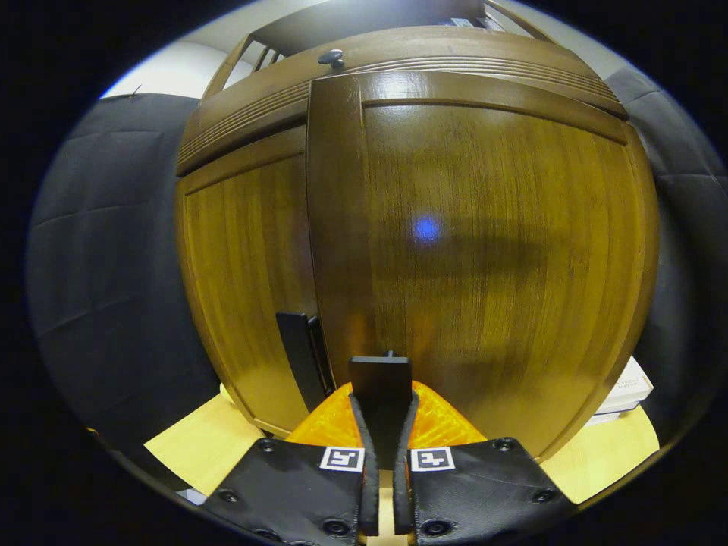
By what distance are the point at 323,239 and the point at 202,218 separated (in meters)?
0.209

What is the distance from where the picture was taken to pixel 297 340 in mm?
184

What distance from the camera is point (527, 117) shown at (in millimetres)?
93

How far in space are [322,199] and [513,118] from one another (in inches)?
5.07

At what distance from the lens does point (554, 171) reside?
98mm

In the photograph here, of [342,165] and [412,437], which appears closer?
[412,437]

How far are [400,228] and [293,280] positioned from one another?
0.117 metres

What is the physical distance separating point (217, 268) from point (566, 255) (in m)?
0.324

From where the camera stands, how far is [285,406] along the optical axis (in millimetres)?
279

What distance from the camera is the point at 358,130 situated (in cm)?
11.9

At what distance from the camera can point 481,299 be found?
0.424ft

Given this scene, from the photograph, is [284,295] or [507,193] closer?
[507,193]

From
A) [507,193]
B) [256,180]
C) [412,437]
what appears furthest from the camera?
[256,180]

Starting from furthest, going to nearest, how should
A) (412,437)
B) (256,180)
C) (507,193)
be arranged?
(256,180) > (507,193) > (412,437)

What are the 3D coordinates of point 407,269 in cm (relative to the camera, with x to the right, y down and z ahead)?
(2.5, -0.2, 13.5)

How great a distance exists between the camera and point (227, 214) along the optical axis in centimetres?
22.1

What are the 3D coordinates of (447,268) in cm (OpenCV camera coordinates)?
(4.7, -0.3, 13.0)

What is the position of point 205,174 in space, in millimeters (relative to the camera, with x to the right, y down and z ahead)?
(-191, -133, 221)

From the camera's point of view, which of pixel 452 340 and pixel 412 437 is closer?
pixel 412 437

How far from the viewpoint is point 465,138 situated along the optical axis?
0.355 feet

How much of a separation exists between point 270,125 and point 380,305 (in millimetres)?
211

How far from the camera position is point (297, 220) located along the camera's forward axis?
7.56 inches

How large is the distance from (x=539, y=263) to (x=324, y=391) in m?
0.204
